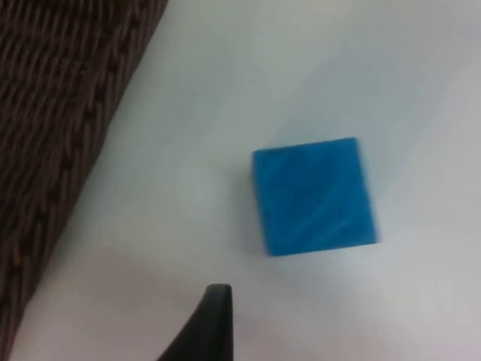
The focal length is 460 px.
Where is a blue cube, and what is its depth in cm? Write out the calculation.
Position in the image: (311, 191)
Endpoints: (259, 204), (366, 190)
Apparent size = √((366 − 259)² + (204 − 190)²) = 108 px
Actual size ≈ 4.8 cm
Distance = focal length × actual size / apparent size = 460 × 4.8 / 108 = 20.4 cm
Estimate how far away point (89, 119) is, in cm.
19.8
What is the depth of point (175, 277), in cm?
24.4
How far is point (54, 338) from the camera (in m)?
0.24
